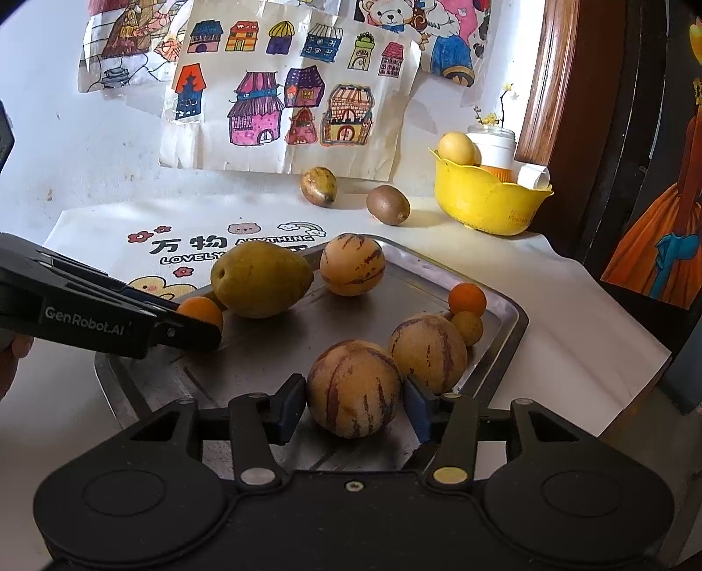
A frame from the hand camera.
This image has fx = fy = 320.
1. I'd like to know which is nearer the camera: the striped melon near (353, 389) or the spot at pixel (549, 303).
the striped melon near (353, 389)
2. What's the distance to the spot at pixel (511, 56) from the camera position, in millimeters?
447 mm
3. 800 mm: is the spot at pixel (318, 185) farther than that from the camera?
no
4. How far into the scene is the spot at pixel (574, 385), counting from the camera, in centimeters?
20.9 cm
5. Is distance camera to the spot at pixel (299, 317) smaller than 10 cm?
no
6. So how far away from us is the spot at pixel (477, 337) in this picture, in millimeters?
226 mm
